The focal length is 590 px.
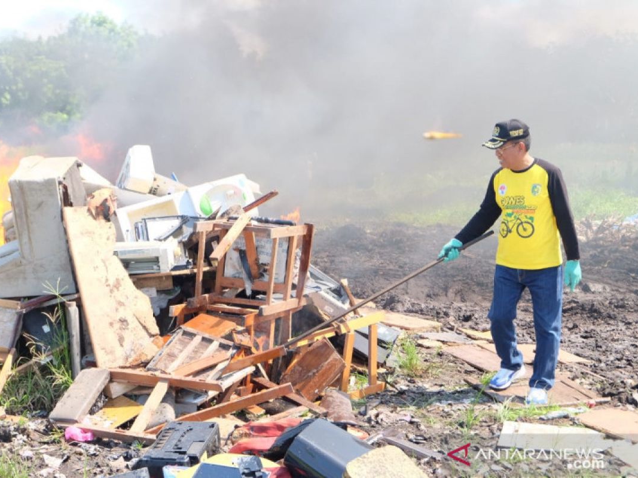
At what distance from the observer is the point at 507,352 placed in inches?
182

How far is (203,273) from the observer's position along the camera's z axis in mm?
5330

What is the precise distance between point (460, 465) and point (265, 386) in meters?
1.94

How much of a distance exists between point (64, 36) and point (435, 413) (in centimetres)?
2736

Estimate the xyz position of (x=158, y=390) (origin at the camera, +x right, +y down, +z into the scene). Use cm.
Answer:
(-110, 104, 409)

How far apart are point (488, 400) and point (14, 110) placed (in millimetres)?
23175

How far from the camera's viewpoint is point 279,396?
14.7ft

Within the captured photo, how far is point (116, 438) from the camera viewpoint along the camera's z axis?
3747 millimetres

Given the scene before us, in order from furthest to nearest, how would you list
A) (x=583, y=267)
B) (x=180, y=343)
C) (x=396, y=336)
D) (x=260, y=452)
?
(x=583, y=267) → (x=396, y=336) → (x=180, y=343) → (x=260, y=452)

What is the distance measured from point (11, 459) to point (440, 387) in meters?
3.11

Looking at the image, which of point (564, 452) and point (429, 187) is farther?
point (429, 187)

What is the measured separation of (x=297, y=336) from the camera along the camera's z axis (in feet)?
17.5

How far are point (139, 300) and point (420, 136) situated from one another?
16011mm

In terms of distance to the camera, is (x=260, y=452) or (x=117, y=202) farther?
(x=117, y=202)

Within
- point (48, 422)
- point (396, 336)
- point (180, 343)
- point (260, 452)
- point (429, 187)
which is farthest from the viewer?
point (429, 187)

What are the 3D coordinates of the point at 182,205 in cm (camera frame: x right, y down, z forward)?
(-143, -35, 622)

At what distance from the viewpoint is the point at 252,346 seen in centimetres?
463

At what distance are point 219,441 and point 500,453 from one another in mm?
1607

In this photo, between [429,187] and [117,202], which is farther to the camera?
[429,187]

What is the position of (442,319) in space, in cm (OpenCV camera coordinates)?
(150, 98, 717)

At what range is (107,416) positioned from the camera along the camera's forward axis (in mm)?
4053

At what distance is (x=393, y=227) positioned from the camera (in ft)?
42.3

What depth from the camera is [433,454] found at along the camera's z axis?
3.29 m
